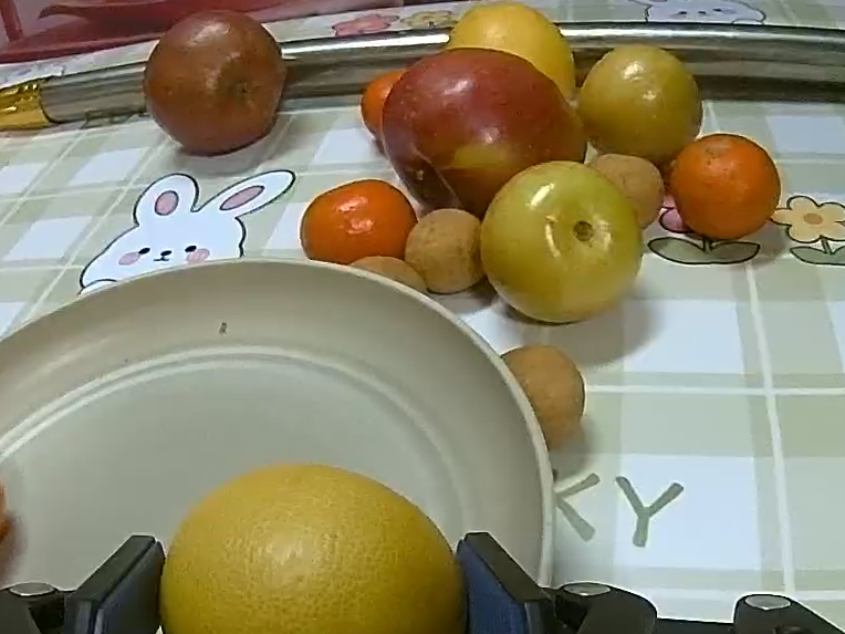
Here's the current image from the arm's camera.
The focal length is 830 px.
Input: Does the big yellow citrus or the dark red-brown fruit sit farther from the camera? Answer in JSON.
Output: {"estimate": "dark red-brown fruit"}
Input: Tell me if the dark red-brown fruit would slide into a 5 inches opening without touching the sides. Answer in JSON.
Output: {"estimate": true}
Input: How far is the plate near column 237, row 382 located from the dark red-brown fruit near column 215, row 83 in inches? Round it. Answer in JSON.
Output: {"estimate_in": 7}
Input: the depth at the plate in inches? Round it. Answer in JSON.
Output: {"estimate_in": 10}
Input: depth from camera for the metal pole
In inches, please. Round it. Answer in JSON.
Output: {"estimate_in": 11}
